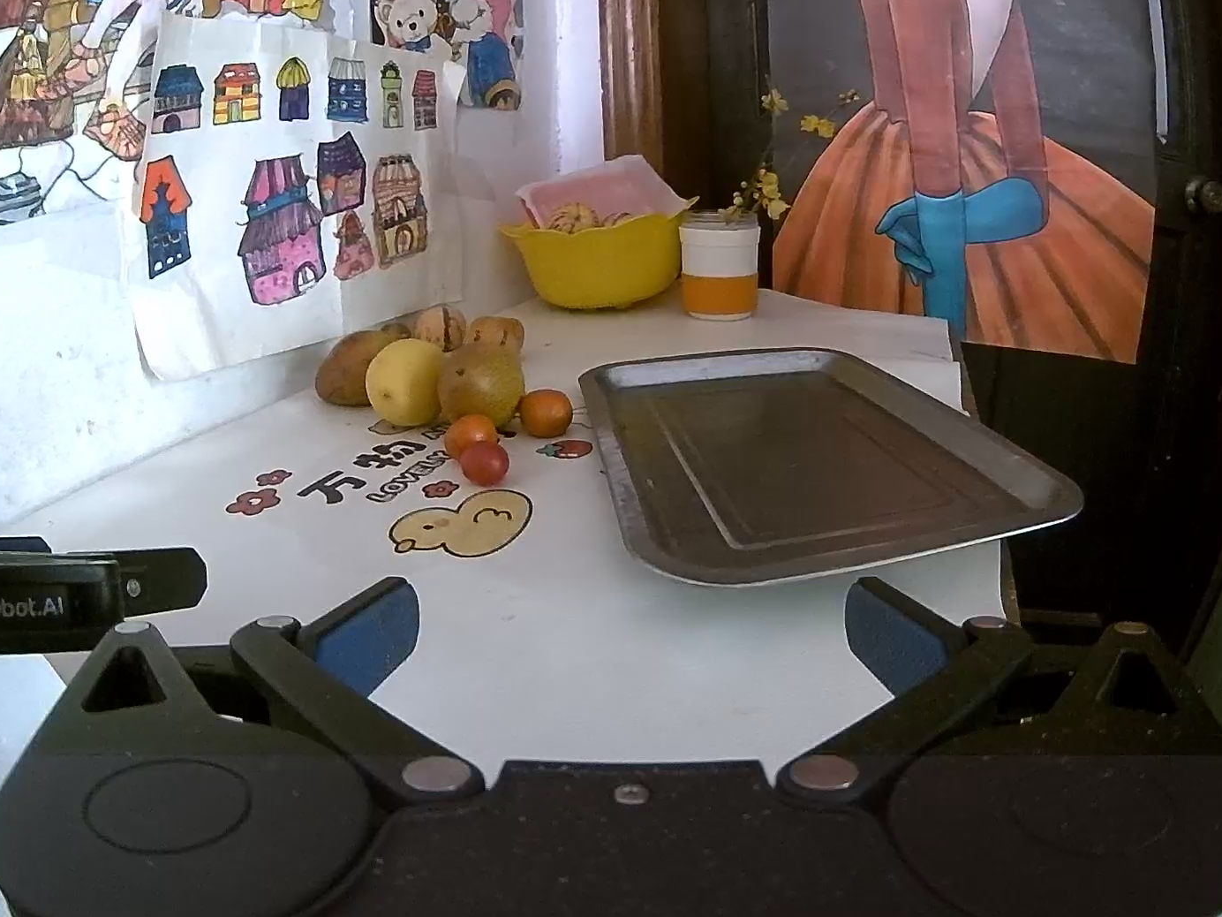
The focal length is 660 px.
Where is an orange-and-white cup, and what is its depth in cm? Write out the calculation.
Position in the image: (720, 244)
Edges: (682, 266), (758, 266)
Apparent size = 758 - 682 = 76 px
Actual size ≈ 7.6 cm
Depth = focal length × actual size / apparent size = 660 × 7.6 / 76 = 66.0 cm
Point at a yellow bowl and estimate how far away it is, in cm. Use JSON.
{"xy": [607, 268], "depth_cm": 65.4}
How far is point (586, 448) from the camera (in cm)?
37.4
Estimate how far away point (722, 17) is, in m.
0.856
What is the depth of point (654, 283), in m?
0.685
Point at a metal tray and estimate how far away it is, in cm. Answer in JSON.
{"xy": [749, 467], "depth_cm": 33.8}
